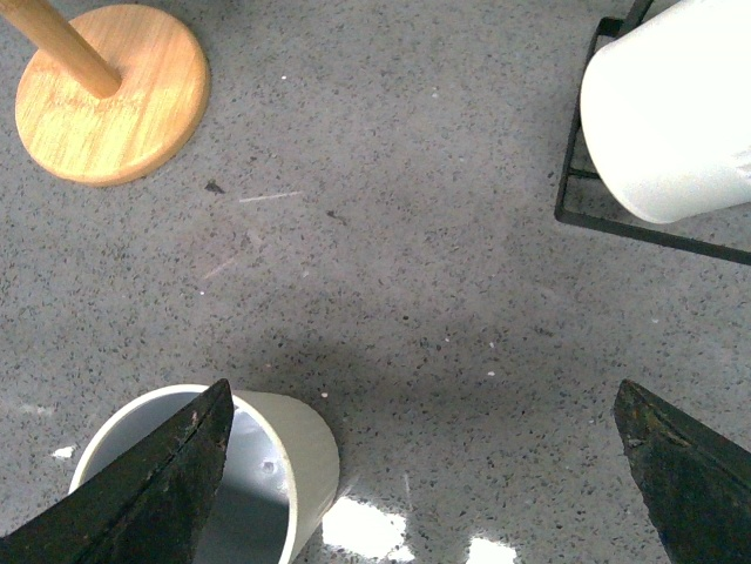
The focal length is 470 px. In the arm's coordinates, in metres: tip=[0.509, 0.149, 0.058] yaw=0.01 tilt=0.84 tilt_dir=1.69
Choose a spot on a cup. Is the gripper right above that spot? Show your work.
Cup: pixel (259, 478)
Going straight down, the gripper lands at: (425, 420)
Error right in the image ≈ -0.086 m
Error up in the image ≈ -0.030 m
Image right, in the arm's axes = (cos(yaw), sin(yaw)) = (cos(0.01), sin(0.01)) = (1.000, 0.010)
Image up, in the arm's axes = (-sin(yaw), cos(yaw)) = (-0.010, 1.000)
Move = error right × image right + error up × image up = -0.086 × (1.000, 0.010) + (-0.030) × (-0.010, 1.000) = (-0.086, -0.031) m
New position = tip + move = (0.509, 0.149) + (-0.086, -0.031) = (0.423, 0.118) m
Distance to move = √((-0.086)² + (-0.031)²) = 0.091 m
Lined up (within 0.02 m)? 0.091 ≥ 0.02, so no
